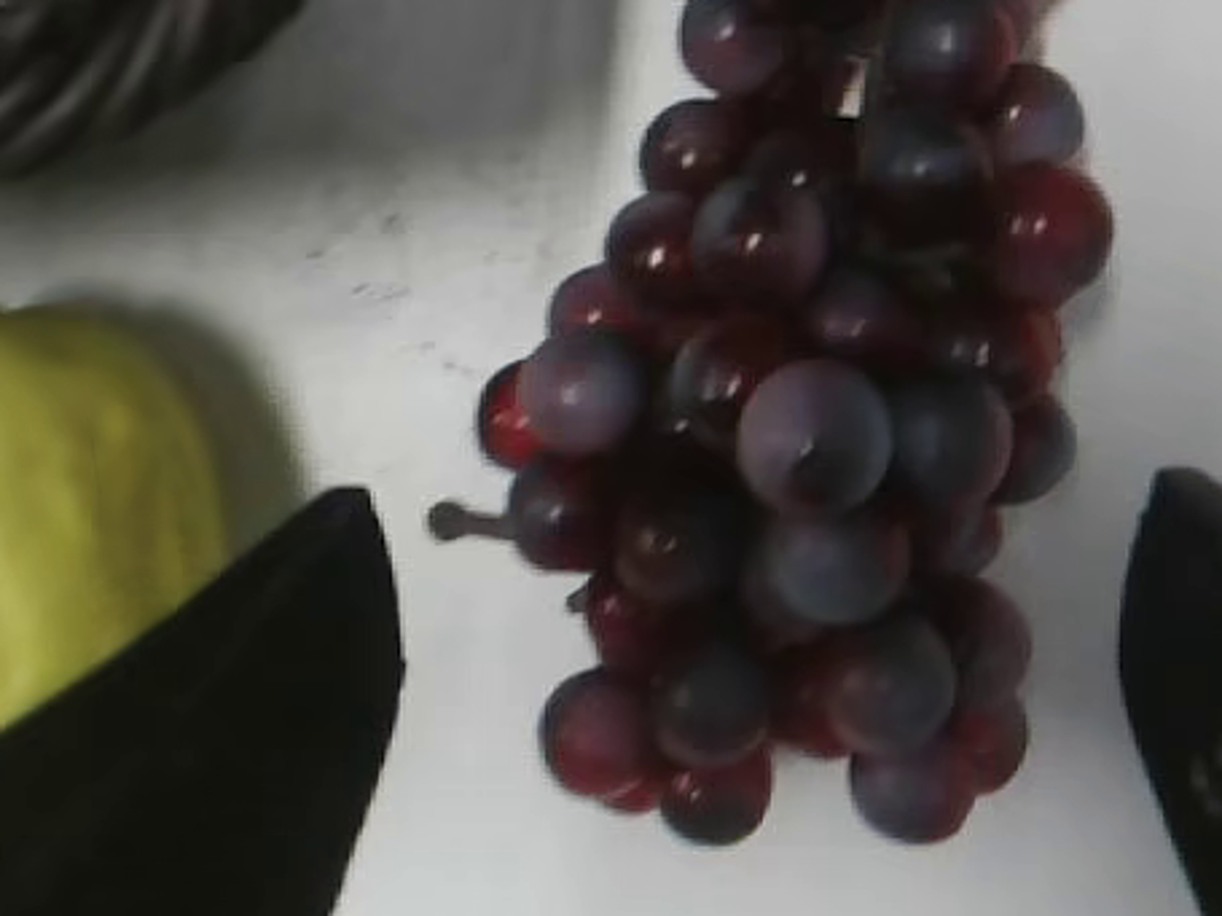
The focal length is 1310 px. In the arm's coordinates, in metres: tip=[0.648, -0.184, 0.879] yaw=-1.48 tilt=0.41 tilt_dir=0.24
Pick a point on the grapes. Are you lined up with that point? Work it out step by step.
Grapes: at (833, 337)
Where the gripper would land: (784, 527)
Error right in the picture ~ 0.005 m
Error up in the picture ~ 0.022 m
Picture right, in the arm's axes = (cos(yaw), sin(yaw)) = (cos(-1.48), sin(-1.48)) = (0.091, -0.996)
Picture up, in the arm's axes = (-sin(yaw), cos(yaw)) = (0.996, 0.091)
Move = error right * picture right + error up * picture up = 0.005 * (0.091, -0.996) + 0.022 * (0.996, 0.091) = (0.022, -0.003) m
Target = tip + move = (0.648, -0.184) + (0.022, -0.003) = (0.670, -0.187) m
Length of the move = sqrt(0.022**2 + (-0.003)**2) = 0.022 m
Lined up (within 0.02 m)? 0.022 >= 0.02, so no
